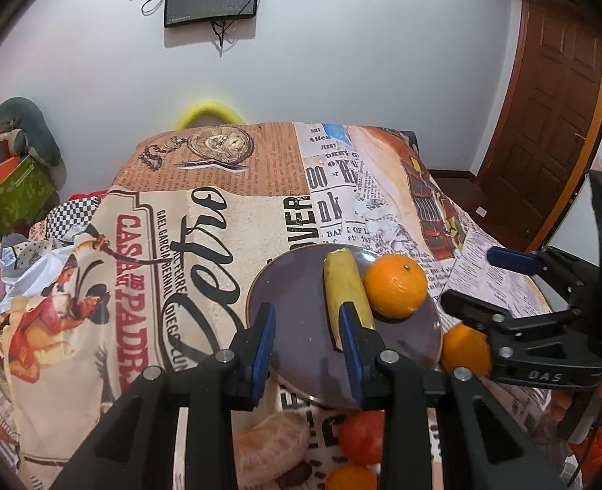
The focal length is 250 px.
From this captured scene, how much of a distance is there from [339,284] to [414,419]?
180 millimetres

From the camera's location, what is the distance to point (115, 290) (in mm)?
211

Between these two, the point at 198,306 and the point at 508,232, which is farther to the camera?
the point at 508,232

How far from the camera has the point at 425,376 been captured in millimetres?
68

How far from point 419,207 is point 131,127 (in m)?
1.27

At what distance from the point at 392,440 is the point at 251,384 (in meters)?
0.04

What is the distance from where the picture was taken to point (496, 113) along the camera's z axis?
131.2cm

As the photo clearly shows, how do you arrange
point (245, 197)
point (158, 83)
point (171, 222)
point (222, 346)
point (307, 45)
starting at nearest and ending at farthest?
point (222, 346)
point (171, 222)
point (245, 197)
point (158, 83)
point (307, 45)

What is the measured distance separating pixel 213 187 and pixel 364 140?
0.32 metres

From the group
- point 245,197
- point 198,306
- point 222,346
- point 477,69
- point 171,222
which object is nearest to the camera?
point 222,346

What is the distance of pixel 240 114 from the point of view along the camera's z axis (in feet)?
3.51

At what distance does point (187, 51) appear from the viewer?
0.76 metres

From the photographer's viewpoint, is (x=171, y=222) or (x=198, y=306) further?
(x=171, y=222)

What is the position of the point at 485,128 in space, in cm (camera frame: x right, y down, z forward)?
(153.5, -98.7, 147.4)

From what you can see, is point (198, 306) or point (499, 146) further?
point (499, 146)

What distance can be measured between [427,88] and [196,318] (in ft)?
5.46

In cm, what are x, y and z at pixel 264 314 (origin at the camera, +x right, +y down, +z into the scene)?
(-1.6, 3.0, 10.5)

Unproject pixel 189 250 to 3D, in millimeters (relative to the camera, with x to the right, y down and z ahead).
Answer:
(-130, 6, 269)

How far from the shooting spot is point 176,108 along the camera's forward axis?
3.076 feet

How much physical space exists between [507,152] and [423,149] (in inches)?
30.70

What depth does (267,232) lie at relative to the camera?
0.33 meters

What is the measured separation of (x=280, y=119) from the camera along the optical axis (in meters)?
1.15

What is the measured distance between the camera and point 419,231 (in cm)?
34.0
